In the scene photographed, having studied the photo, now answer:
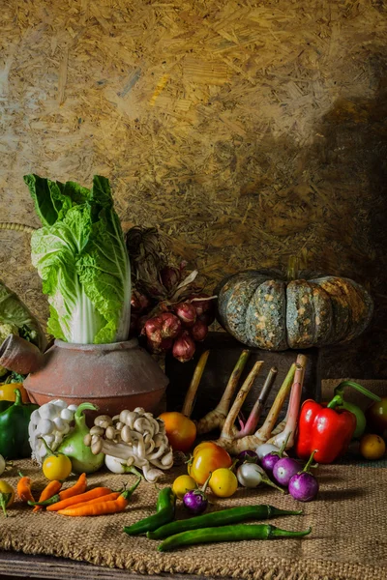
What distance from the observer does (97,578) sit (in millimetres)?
1829

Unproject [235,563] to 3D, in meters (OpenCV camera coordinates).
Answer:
(0.11, 0.72, 1.79)

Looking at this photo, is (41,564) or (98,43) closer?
(41,564)

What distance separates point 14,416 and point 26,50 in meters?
2.01

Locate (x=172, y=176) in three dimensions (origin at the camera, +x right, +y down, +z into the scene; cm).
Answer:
(-11, -60, 359)

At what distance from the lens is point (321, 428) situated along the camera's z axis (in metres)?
2.54

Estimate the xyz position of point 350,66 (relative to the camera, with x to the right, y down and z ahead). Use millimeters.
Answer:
(775, -1104, 3363)

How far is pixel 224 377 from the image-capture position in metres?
2.90

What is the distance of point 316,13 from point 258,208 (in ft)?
3.26

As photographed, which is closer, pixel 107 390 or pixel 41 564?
pixel 41 564

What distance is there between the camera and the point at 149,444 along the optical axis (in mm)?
2391

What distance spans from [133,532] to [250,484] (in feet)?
1.74

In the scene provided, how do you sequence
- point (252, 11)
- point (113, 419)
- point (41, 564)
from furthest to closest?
point (252, 11)
point (113, 419)
point (41, 564)

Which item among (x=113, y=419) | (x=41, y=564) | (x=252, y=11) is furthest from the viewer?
(x=252, y=11)

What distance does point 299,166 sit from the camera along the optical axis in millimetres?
3473

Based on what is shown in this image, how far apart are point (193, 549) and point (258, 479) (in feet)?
1.60

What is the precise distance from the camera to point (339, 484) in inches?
92.9

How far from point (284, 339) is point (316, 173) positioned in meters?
1.09

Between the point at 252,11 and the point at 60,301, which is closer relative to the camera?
the point at 60,301

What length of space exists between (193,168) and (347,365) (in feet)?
4.32

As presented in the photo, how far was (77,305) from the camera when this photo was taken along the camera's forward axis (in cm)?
262

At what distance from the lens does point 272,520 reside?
207 cm

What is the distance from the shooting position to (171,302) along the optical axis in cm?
281
